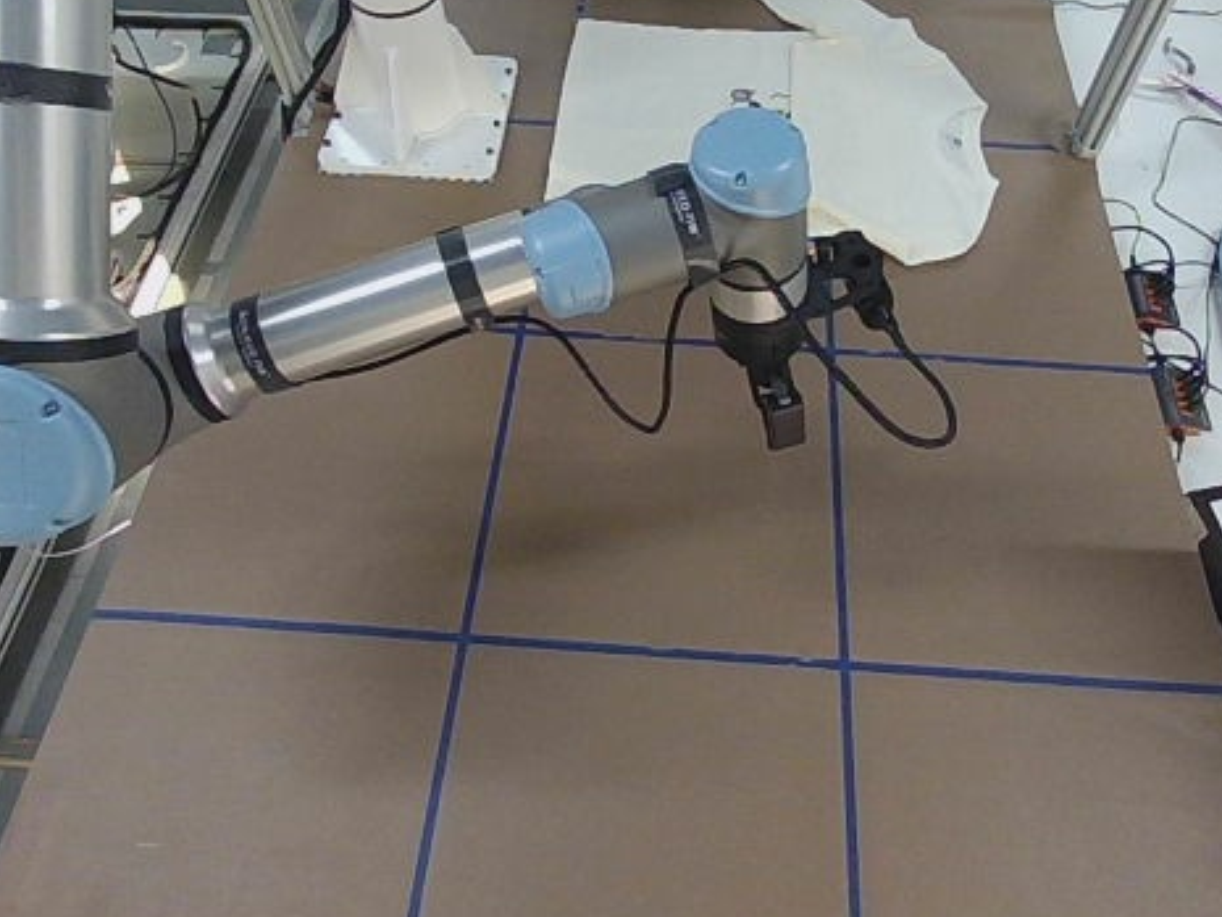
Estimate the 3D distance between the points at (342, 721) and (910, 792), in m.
0.562
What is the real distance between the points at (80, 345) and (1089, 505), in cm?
101.2
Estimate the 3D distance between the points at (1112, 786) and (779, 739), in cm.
32.3
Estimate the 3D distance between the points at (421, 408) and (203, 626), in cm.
33.5
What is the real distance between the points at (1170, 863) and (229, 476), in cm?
105.1
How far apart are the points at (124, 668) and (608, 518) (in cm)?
52.3
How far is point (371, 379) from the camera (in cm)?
121.4
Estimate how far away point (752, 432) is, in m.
1.166
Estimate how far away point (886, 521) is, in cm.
109.6
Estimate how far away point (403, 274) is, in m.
0.731
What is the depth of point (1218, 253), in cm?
145.2
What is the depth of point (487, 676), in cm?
99.9
